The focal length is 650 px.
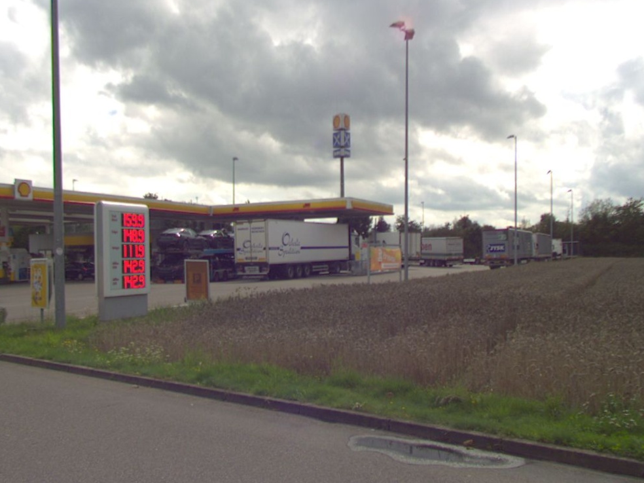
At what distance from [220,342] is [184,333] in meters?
1.88

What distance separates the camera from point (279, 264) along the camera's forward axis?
43.6 m

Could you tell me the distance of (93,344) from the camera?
35.8ft

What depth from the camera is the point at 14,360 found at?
31.1ft

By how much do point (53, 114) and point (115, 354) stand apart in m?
5.44

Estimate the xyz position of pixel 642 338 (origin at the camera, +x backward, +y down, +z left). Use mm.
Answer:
(-7138, 999, -3352)

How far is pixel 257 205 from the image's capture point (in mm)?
52448

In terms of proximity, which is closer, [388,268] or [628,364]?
[628,364]

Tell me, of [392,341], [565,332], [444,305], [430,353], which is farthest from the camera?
[444,305]

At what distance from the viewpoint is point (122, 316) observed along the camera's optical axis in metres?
13.8

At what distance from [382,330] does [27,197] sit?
32352 mm

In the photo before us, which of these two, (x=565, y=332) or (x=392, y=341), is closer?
(x=565, y=332)

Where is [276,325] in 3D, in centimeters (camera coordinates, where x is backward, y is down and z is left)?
(-1124, 142, 80)

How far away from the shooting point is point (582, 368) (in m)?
6.25

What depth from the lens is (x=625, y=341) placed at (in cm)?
718

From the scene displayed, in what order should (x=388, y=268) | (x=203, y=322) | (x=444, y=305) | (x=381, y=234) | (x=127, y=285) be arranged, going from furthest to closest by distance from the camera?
(x=381, y=234)
(x=388, y=268)
(x=127, y=285)
(x=444, y=305)
(x=203, y=322)

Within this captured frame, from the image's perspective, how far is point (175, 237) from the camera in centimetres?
4112

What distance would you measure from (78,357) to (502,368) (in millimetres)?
5905

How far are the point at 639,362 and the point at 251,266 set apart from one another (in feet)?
122

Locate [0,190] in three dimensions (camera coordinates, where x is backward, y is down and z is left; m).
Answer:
(-35.52, -2.77, 18.12)

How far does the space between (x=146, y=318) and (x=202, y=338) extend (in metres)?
2.53

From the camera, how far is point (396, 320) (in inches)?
452

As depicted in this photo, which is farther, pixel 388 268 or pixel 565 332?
pixel 388 268
